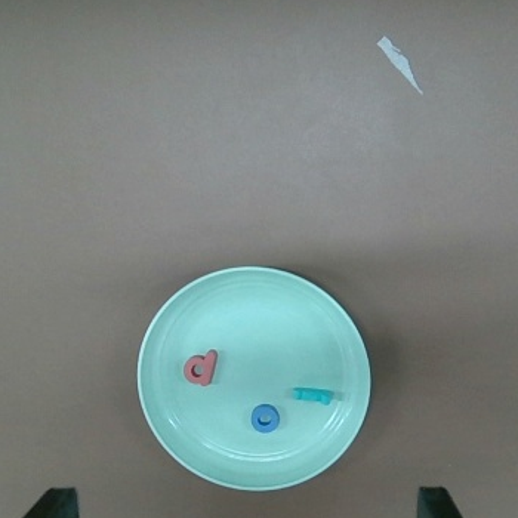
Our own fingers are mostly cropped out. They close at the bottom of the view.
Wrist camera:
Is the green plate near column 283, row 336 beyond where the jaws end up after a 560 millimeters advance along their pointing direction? no
